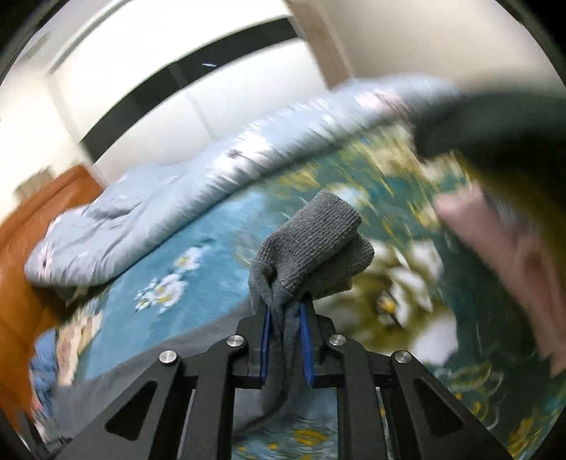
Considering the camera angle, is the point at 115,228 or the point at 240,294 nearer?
the point at 240,294

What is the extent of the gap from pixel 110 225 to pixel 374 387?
3.383ft

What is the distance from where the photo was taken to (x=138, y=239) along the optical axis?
1.796ft

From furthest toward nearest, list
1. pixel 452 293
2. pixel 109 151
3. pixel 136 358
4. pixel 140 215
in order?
pixel 109 151 > pixel 140 215 > pixel 136 358 > pixel 452 293

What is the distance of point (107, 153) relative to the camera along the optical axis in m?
1.29

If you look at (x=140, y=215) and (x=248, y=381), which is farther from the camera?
(x=140, y=215)

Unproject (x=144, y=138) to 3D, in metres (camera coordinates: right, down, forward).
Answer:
(-1.118, -0.857, 1.352)

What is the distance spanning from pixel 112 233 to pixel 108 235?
0.083ft

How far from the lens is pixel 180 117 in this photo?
1.36m

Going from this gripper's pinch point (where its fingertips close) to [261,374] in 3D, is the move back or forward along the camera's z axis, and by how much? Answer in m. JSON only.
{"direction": "back", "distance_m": 0.064}

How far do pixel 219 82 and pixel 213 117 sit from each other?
30.2 centimetres

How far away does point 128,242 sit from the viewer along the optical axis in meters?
0.56

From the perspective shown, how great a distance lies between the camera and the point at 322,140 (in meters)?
0.49

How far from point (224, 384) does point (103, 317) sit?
64.0 cm

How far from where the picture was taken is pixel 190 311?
1.006ft

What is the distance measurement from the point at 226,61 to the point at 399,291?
6.072 feet

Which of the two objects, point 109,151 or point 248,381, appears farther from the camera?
point 109,151

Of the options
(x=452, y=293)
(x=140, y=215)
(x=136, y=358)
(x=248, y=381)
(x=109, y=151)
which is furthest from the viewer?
(x=109, y=151)

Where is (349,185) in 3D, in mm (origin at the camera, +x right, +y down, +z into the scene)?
(119, -101, 357)

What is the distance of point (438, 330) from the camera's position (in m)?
0.14

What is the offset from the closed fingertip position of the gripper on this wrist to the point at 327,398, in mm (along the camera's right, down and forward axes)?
(37, 94, 16)

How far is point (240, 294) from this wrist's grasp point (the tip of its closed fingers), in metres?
0.17

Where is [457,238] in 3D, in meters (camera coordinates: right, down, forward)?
(0.201, -0.006, 0.189)

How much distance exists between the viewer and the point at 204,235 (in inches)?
18.27

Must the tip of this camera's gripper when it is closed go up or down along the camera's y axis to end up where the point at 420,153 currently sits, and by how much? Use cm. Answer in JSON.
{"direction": "up", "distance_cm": 10.5}

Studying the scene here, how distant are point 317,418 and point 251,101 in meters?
1.84

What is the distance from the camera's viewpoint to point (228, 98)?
4.540 feet
